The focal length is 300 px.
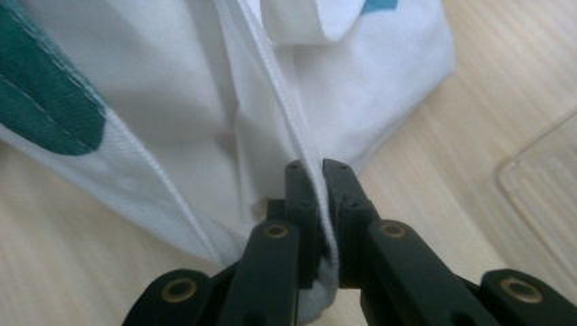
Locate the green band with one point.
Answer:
[42,102]

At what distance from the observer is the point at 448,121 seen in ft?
0.521

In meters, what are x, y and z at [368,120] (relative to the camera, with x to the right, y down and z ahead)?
(0.035, -0.019, 0.130)

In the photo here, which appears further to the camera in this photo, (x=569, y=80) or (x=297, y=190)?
(x=569, y=80)

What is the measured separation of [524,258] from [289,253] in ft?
0.472

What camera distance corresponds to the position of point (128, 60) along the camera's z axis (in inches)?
4.02

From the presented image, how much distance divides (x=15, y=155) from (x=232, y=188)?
11.7cm

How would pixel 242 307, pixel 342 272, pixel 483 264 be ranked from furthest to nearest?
pixel 483 264 → pixel 342 272 → pixel 242 307

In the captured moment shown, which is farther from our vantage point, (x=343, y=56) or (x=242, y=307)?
(x=343, y=56)

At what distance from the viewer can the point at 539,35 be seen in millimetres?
171

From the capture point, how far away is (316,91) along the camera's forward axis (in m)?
0.134

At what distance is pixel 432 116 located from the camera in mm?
160

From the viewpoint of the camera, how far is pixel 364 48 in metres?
0.136

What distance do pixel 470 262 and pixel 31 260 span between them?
0.696ft

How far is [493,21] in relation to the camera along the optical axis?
172mm

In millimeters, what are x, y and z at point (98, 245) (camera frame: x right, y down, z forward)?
(-92, 40, 143)

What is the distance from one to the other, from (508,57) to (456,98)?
4.2 centimetres

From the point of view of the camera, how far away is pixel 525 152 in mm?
155
